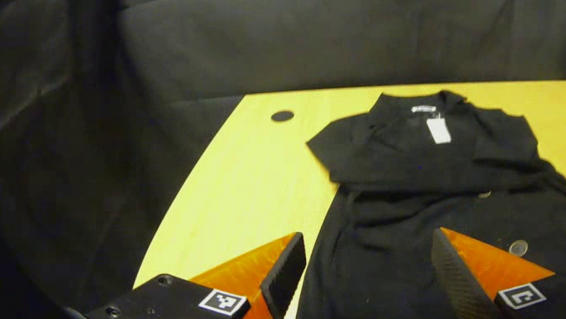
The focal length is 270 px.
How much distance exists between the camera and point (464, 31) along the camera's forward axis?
0.489 meters

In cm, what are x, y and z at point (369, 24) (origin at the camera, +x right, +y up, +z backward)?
(19.9, 37.9, -55.2)

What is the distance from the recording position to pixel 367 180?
30.8cm

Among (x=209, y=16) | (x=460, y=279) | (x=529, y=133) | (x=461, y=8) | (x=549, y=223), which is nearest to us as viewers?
(x=460, y=279)

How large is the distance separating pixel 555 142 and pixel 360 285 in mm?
442

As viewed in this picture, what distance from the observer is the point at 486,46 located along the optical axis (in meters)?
0.495

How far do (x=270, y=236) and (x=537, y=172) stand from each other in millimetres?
365

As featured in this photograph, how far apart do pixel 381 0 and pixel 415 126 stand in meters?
0.385

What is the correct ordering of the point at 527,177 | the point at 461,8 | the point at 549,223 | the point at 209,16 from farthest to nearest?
the point at 209,16, the point at 461,8, the point at 527,177, the point at 549,223

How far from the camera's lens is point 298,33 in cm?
61.0

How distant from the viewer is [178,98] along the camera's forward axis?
813 millimetres

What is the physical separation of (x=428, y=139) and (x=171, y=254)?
42.4 centimetres

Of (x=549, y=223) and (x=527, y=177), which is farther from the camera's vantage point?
(x=527, y=177)

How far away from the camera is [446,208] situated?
0.260 meters

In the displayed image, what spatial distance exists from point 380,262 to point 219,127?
0.715 meters

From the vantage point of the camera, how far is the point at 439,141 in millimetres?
352

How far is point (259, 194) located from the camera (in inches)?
15.11

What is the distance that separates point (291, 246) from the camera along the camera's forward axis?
12.4 centimetres

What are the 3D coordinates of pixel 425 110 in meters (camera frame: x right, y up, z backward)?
(0.267, 0.099, -0.436)

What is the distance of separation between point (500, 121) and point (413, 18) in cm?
38.6

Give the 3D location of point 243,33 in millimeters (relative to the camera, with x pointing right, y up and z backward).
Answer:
(-127, 368, -639)

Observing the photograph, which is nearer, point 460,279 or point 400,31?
point 460,279

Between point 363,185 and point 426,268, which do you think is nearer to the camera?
point 426,268
